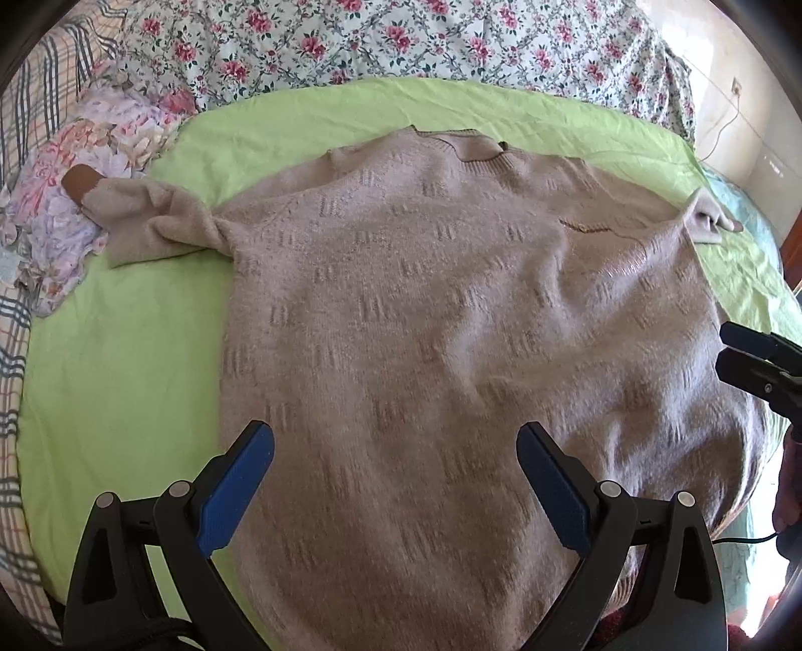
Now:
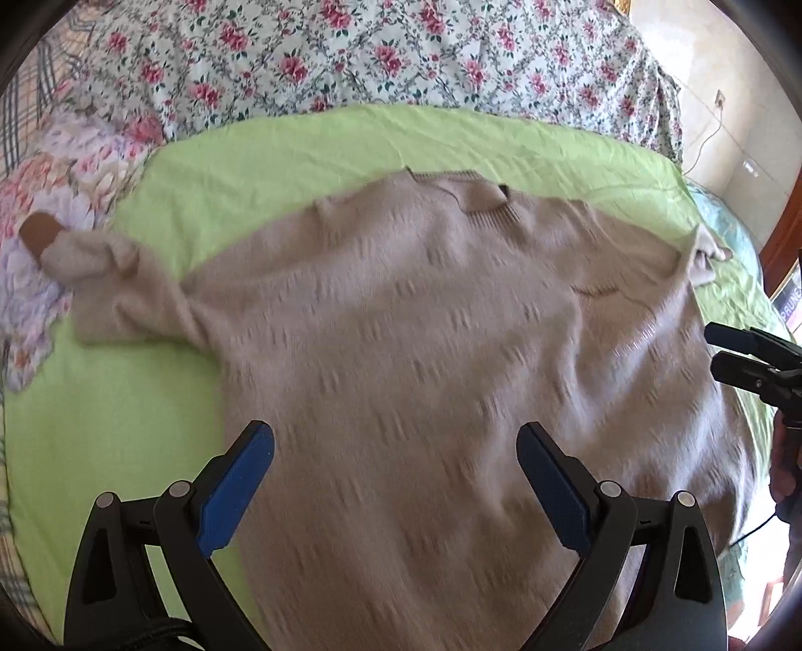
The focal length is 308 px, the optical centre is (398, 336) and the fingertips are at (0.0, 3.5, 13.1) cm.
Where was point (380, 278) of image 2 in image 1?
[378, 201]
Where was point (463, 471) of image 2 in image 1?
[437, 348]
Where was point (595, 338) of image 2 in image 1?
[581, 262]
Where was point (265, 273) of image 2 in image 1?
[280, 195]
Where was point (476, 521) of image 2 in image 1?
[447, 396]
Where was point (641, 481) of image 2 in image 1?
[629, 388]
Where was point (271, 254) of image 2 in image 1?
[289, 188]
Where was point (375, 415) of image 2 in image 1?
[360, 298]
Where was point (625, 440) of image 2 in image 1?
[611, 348]
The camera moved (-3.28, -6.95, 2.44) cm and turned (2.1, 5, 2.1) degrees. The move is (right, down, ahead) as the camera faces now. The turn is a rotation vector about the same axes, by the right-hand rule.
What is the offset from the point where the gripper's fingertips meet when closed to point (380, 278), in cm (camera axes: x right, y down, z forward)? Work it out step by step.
In image 1: (378, 201)
Lens distortion: too large to triangulate
Depth ≈ 25.0 cm
Right of the camera = (x - centre x) × depth / focal length = (380 - 398) × 25.0 / 308 = -1.5 cm
Down from the camera = (y - centre y) × depth / focal length = (278 - 336) × 25.0 / 308 = -4.7 cm
Offset = (right, down, depth) - fingertips = (-1.5, -4.7, 25.0) - (0.0, 3.5, 13.1) = (-1.5, -8.2, 11.9) cm
Between the fingers? no
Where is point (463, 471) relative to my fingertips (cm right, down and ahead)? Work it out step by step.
In image 1: (437, 348)
Lens distortion: too large to triangulate
Depth ≈ 17.2 cm
Right of the camera ≈ 4.0 cm
Down from the camera ≈ 8.2 cm
Offset = (right, down, depth) - fingertips = (4.0, 8.2, 17.2) - (0.0, 3.5, 13.1) = (4.0, 4.7, 4.1) cm
Between the fingers? no
